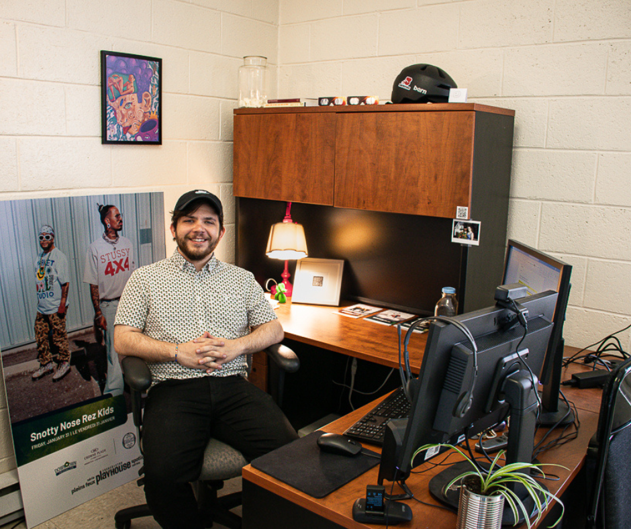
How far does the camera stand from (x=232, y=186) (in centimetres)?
314

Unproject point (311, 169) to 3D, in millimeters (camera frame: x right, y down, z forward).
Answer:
(-20, -445, 2664)

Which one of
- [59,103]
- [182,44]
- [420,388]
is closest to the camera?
[420,388]

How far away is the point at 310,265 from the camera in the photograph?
3.01 meters

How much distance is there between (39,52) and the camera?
230 cm

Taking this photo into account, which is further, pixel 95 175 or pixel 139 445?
pixel 95 175

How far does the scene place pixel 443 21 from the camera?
104 inches

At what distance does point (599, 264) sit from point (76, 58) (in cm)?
237

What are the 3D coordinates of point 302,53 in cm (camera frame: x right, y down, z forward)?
(-7, -119, 319)

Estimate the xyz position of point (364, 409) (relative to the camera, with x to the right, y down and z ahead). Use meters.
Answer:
(0.15, 0.45, 1.77)

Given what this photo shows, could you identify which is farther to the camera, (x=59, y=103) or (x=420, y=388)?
(x=59, y=103)

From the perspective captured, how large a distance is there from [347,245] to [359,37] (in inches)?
42.4

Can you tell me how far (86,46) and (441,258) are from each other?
1.83 metres

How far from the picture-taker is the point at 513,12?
96.4 inches

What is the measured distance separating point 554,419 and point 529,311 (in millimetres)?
485

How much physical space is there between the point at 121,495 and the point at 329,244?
1.58 m

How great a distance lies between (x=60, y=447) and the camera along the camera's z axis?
247cm

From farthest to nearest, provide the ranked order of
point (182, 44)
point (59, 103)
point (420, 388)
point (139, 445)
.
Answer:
point (182, 44)
point (59, 103)
point (139, 445)
point (420, 388)

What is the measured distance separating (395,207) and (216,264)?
789 millimetres

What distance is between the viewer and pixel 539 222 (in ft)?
8.17

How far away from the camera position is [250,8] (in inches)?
122

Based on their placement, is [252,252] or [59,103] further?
[252,252]

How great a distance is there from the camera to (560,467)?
4.75ft
